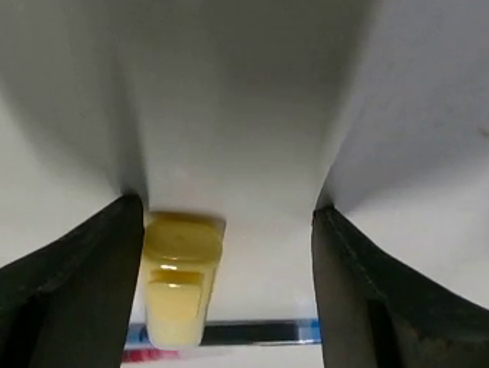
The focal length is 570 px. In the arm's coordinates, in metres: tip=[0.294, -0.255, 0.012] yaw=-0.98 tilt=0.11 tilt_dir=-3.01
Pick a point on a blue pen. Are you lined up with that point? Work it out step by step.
Blue pen: pixel (255, 335)
Where the gripper would land: (224, 205)
Offset right in the image: about 0.010 m
Offset up in the image: about -0.131 m
Image right, in the arm's axes = (cos(yaw), sin(yaw)) = (cos(-0.98), sin(-0.98)) = (0.557, -0.830)
Image up, in the arm's axes = (-sin(yaw), cos(yaw)) = (0.830, 0.557)
Move = offset right * image right + offset up * image up = 0.010 * (0.557, -0.830) + (-0.131) * (0.830, 0.557) = (-0.103, -0.081) m
Target = tip + move = (0.294, -0.255) + (-0.103, -0.081) = (0.191, -0.336) m
Distance to move = sqrt((-0.103)^2 + (-0.081)^2) = 0.131 m
Lined up (within 0.02 m)? 0.131 >= 0.02, so no
